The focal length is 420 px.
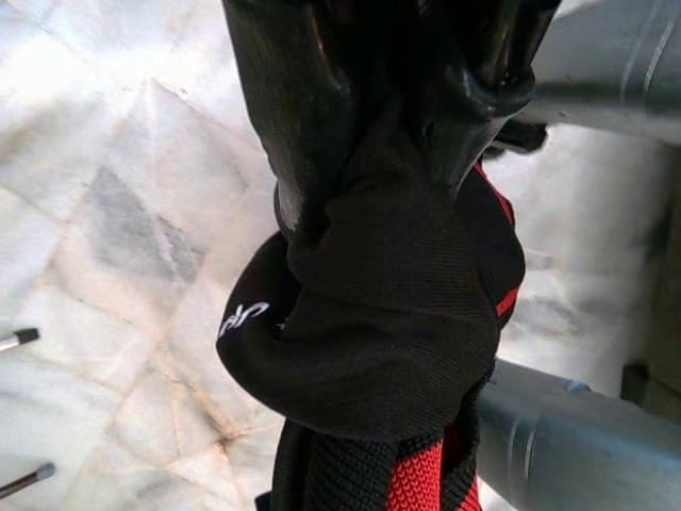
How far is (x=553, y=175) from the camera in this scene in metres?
0.82

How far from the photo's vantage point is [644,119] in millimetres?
266

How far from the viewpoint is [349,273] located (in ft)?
0.20

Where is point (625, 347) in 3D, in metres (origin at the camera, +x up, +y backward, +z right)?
(-0.178, -0.883, 0.595)

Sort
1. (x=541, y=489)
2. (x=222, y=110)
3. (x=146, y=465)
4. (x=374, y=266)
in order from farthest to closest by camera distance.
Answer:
(x=146, y=465) > (x=222, y=110) > (x=541, y=489) > (x=374, y=266)

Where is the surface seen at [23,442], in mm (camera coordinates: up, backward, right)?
(-362, -851, -635)

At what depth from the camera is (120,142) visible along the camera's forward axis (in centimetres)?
74.7

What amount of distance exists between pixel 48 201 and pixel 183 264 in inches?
10.21

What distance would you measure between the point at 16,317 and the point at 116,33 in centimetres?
54.9

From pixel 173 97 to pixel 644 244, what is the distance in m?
0.95

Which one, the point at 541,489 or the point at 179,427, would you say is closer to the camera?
the point at 541,489

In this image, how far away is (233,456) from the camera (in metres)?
0.89

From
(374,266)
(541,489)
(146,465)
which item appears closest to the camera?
(374,266)

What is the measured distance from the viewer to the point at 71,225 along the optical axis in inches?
30.25

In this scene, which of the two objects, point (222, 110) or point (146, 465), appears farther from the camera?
point (146, 465)

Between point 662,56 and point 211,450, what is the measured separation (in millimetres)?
935

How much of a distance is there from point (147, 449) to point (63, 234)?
45.8 centimetres

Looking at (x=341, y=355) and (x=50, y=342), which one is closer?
(x=341, y=355)

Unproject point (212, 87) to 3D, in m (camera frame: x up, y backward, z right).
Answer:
(0.303, -0.737, -0.222)

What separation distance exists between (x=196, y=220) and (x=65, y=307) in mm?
301

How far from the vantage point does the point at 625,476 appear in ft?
0.72

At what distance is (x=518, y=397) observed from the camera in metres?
0.29

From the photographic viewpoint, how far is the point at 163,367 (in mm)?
831
